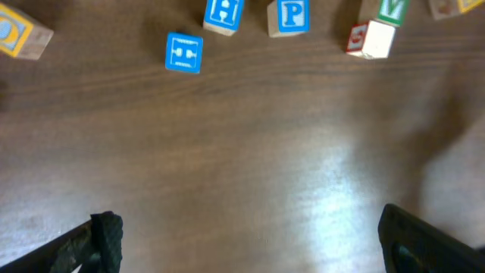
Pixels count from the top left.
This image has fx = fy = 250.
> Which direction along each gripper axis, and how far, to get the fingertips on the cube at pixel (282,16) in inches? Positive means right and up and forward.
1.4, 2.9, 7.1
